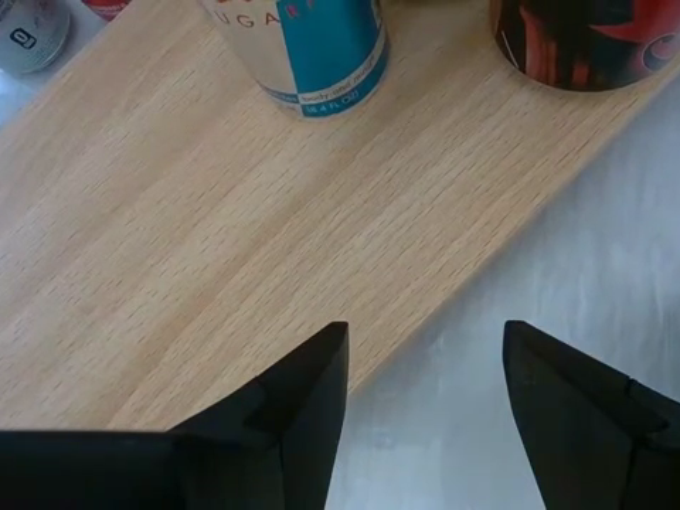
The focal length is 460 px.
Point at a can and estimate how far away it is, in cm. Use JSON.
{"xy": [309, 44], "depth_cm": 13.3}
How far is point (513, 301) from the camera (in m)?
0.185
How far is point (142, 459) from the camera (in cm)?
3.6
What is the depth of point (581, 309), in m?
0.180
